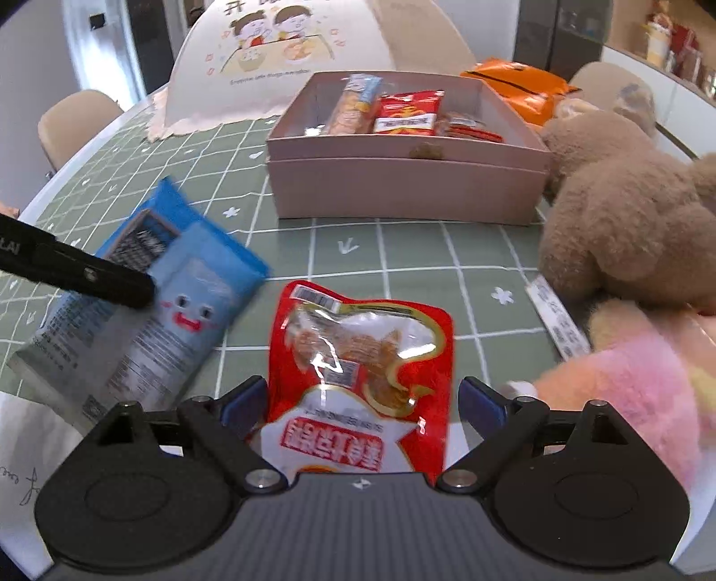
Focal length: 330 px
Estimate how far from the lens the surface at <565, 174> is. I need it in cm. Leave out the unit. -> 20.6
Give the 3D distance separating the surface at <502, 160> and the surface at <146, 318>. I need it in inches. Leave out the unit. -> 9.4
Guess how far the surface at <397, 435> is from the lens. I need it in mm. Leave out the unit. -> 138
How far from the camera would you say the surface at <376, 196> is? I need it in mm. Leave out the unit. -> 229
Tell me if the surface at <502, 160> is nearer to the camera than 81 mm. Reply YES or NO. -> NO
